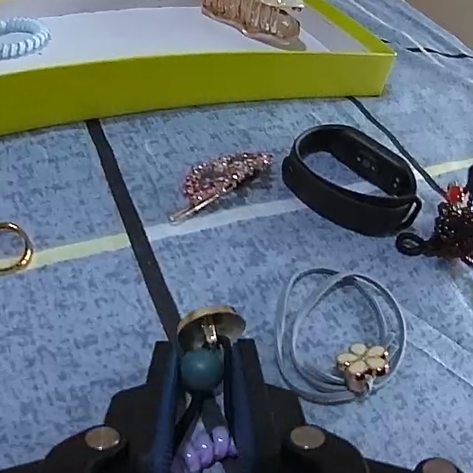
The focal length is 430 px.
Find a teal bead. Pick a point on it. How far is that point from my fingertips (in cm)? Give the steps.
Where the fingertips would meet: at (201, 354), depth ≈ 13.1 cm
Teal bead: at (201, 369), depth ≈ 11.5 cm
Forward = object depth - fingertip depth = 11.5 - 13.1 = -1.6 cm
Right of the fingertips ≈ 0.0 cm
Down from the fingertips ≈ 0.0 cm
Straight-line distance = sqrt(forward^2 + right^2 + down^2) = sqrt((-1.6)^2 + 0.0^2 + 0.0^2) = 1.6 cm
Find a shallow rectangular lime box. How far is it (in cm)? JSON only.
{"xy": [131, 44], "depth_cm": 25.7}
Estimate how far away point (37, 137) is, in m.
0.188
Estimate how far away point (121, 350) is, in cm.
13.0
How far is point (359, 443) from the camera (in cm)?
11.9
